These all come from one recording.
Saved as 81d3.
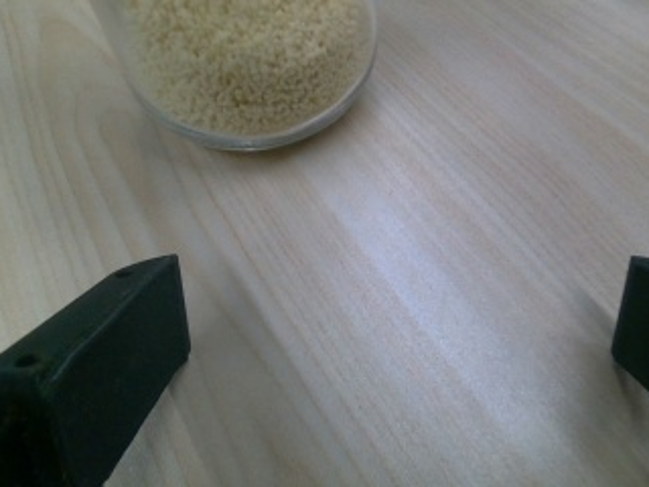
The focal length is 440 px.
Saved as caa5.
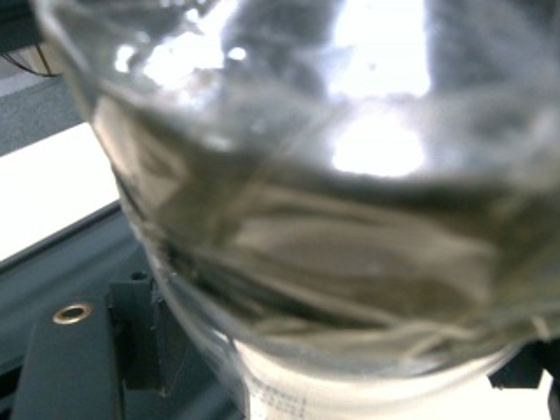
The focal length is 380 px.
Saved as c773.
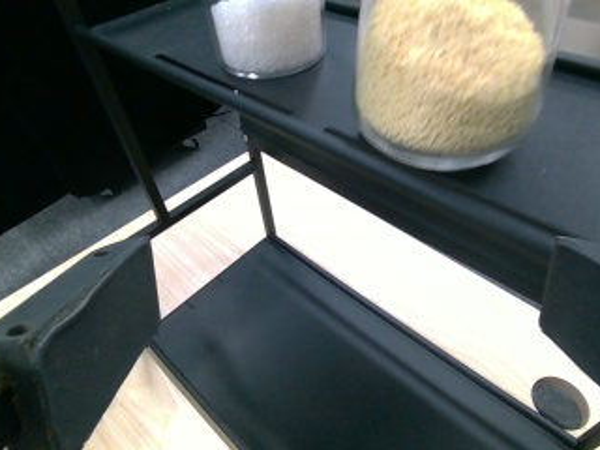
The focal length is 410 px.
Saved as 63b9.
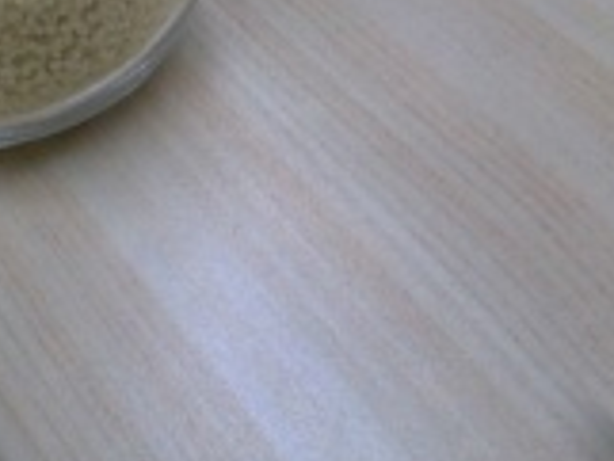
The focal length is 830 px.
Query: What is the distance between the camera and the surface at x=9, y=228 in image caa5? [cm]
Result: around 30.9 cm
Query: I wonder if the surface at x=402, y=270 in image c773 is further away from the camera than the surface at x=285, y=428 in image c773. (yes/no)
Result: yes
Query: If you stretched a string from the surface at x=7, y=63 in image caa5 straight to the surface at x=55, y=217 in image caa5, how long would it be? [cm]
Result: around 156.9 cm
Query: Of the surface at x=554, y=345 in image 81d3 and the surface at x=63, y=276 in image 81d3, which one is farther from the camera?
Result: the surface at x=63, y=276 in image 81d3
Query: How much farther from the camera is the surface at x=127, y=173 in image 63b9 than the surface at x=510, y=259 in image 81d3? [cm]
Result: 2.0 cm
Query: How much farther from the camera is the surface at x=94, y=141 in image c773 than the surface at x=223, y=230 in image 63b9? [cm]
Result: 120.7 cm
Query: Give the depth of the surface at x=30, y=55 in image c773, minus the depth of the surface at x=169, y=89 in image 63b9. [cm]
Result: 93.0 cm
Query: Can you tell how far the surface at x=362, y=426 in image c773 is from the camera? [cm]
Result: around 35.8 cm
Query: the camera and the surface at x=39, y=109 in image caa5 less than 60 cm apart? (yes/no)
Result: no
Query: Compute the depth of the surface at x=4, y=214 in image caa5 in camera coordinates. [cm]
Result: around 31.6 cm
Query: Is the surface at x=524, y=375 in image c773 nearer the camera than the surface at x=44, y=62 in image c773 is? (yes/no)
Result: yes
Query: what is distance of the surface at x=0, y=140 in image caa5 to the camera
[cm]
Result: around 123.4 cm
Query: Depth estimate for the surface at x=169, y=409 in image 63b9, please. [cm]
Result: around 13.0 cm
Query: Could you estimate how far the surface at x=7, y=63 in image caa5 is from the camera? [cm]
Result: around 147.8 cm
